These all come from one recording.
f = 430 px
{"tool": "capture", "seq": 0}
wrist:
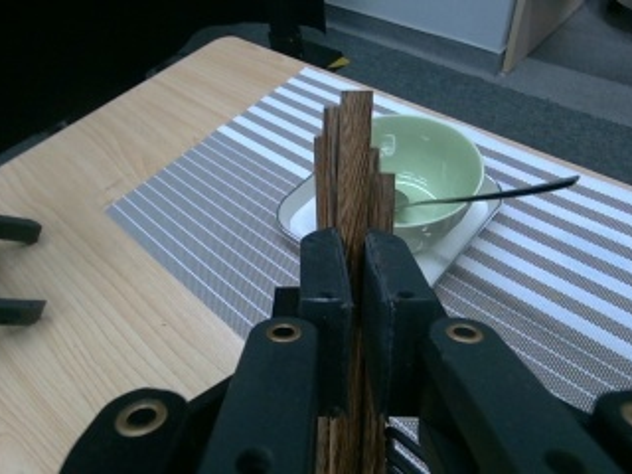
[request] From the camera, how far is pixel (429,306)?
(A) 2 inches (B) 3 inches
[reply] B
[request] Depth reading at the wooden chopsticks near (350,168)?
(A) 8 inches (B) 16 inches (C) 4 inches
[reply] C
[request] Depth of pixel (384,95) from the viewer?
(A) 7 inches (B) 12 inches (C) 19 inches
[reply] C
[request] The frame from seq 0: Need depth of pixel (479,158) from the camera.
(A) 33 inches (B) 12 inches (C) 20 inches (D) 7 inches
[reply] B
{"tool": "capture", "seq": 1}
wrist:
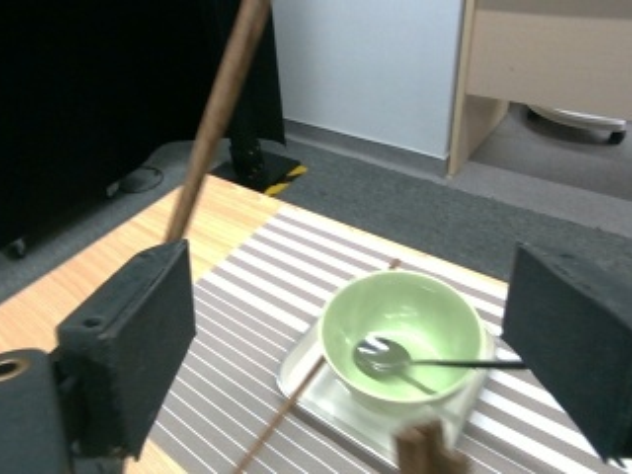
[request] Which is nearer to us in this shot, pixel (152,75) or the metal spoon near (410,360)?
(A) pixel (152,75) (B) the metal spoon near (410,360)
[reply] B
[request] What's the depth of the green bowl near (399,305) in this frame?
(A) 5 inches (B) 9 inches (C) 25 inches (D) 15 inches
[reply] D
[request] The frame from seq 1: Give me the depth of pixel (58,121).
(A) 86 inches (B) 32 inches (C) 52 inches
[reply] C
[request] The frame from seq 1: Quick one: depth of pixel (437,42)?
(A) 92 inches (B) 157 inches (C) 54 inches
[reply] C
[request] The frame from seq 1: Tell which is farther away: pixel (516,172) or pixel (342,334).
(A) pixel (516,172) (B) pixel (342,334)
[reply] A
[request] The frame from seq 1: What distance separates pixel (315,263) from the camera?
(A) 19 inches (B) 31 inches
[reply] A
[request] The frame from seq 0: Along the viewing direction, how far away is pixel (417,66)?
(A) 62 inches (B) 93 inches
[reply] A
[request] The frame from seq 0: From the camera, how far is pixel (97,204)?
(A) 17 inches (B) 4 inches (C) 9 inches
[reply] A
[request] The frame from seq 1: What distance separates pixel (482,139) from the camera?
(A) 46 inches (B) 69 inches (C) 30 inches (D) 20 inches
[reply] B
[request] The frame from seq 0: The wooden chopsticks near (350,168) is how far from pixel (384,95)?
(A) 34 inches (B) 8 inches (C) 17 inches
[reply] C
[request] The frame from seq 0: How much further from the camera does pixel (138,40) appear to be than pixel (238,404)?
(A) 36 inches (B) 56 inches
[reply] B
